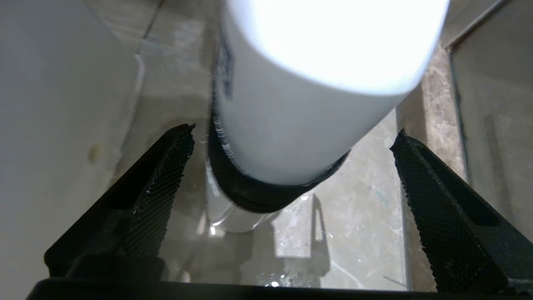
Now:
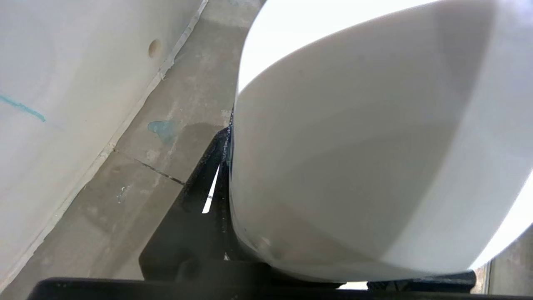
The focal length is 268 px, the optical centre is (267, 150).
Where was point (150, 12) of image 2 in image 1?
[80, 122]
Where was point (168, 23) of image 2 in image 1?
[105, 120]
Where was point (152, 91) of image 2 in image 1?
[104, 193]
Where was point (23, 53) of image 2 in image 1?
out of view
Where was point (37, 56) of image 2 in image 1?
out of view
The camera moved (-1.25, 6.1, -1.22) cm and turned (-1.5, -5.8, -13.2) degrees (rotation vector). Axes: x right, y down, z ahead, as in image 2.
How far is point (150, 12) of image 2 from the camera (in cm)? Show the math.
Match in image 1: (80, 122)
Lens distortion: small
With the camera's turn undone = (80, 122) rotated by (1.5, 5.8, 13.2) degrees = (128, 80)
Shift in y = 80 - 12 = 68 px
Pixels from centre = 80 - 150 = -70 px
Depth = (focal length * move down - pixels from centre * move ahead) / shift = (268 * 6.1 - (-70) * (-1.22)) / 68 = (1634.8 - 85.4) / 68 = 1549.4 / 68 = 22.8 cm
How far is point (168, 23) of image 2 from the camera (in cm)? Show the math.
Match in image 1: (105, 120)
Lens distortion: small
With the camera's turn undone = (105, 120) rotated by (1.5, 5.8, 13.2) degrees = (150, 83)
Shift in y = 83 - 23 = 60 px
Pixels from centre = 83 - 150 = -67 px
Depth = (focal length * move down - pixels from centre * move ahead) / shift = (268 * 6.1 - (-67) * (-1.22)) / 60 = (1634.8 - 81.74) / 60 = 1553.06 / 60 = 25.9 cm
